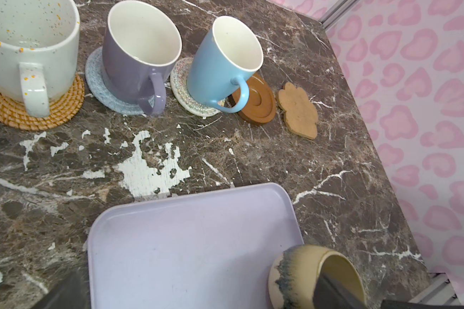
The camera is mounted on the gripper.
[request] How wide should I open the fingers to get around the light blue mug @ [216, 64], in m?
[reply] Close to 0.080 m.
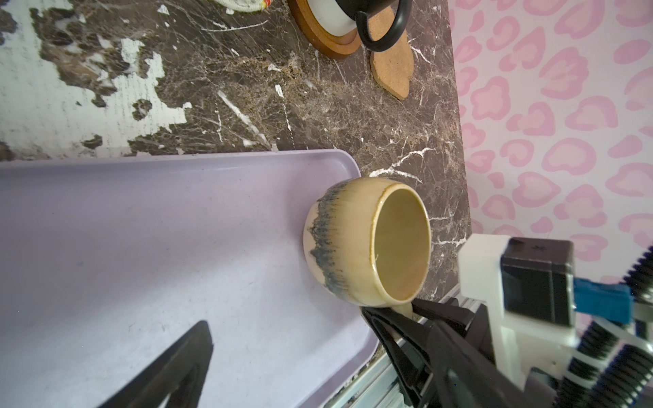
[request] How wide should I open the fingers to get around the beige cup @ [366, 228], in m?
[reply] Close to 0.112 m.
